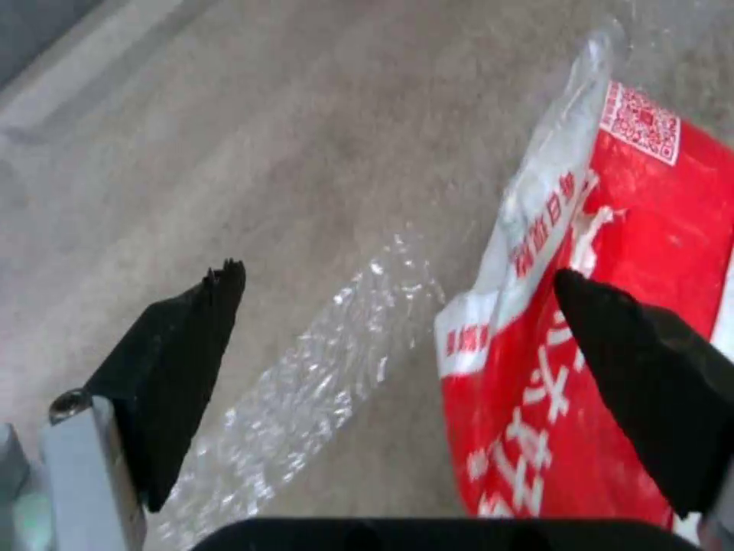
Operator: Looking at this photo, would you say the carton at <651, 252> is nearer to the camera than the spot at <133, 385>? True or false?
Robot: false
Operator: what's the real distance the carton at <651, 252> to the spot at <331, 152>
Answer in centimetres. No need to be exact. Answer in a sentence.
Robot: The carton at <651, 252> and the spot at <331, 152> are 18 centimetres apart.
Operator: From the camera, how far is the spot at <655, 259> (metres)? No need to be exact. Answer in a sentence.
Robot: The depth of the spot at <655, 259> is 0.14 metres.
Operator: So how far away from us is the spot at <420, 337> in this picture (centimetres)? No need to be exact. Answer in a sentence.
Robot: In camera coordinates, the spot at <420, 337> has a depth of 18 centimetres.
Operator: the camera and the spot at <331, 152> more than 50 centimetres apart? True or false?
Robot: false
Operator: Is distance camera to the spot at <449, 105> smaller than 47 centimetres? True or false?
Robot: true
